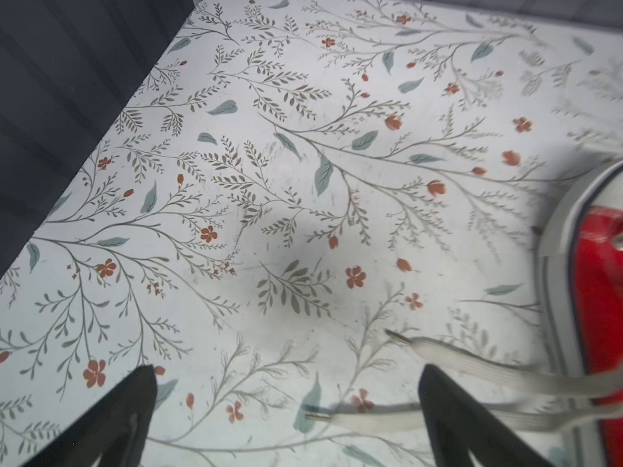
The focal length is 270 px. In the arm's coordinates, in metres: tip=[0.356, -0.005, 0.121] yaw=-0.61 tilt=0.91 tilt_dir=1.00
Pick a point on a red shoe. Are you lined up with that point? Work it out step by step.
Red shoe: at (606, 242)
Going straight down, the gripper lands at: (292, 370)
Offset right in the picture: about 0.212 m
Offset up in the picture: about 0.072 m
Picture right, in the arm's axes = (cos(yaw), sin(yaw)) = (cos(-0.61), sin(-0.61)) = (0.820, -0.573)
Picture up, in the arm's axes = (-sin(yaw), cos(yaw)) = (0.573, 0.820)
Move = offset right * picture right + offset up * picture up = 0.212 * (0.820, -0.573) + 0.072 * (0.573, 0.820) = (0.215, -0.062) m
Goal = tip + move = (0.356, -0.005) + (0.215, -0.062) = (0.571, -0.067) m
Length of the move = sqrt(0.215^2 + (-0.062)^2) = 0.224 m
Lined up (within 0.02 m)? 0.224 >= 0.02, so no
